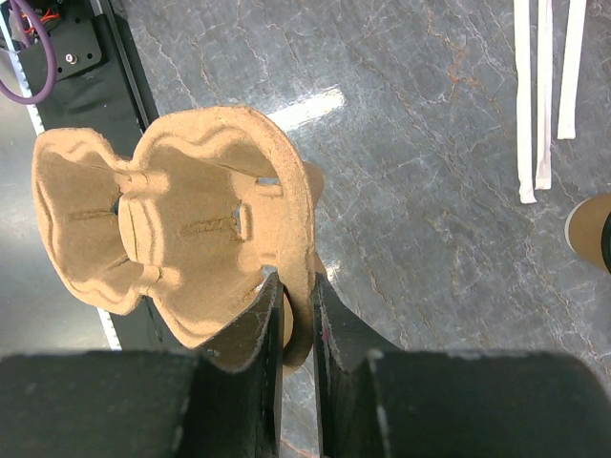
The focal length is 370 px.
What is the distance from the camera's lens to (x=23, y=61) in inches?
16.77

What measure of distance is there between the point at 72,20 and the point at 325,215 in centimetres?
34.4

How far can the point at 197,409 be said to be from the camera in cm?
3.9

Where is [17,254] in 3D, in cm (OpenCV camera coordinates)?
(-35.2, 3.0, 45.4)

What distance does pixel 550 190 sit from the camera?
346 mm

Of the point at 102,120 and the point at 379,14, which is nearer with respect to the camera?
the point at 379,14

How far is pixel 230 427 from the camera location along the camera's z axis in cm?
5.3

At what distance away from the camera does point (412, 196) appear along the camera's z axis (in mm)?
368

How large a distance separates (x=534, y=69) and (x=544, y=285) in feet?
0.664

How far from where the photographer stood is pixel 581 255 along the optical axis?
0.328 metres

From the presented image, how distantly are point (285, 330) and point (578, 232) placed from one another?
0.309 meters

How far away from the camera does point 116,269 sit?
9.19 inches

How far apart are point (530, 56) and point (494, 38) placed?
36 millimetres

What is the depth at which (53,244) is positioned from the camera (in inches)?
9.33

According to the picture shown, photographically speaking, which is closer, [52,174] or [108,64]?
[52,174]

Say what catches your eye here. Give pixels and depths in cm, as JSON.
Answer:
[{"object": "brown pulp cup carrier", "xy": [182, 230], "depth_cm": 18.0}]

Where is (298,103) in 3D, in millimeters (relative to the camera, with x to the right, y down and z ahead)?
(-6, -128, 379)

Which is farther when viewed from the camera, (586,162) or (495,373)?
(586,162)
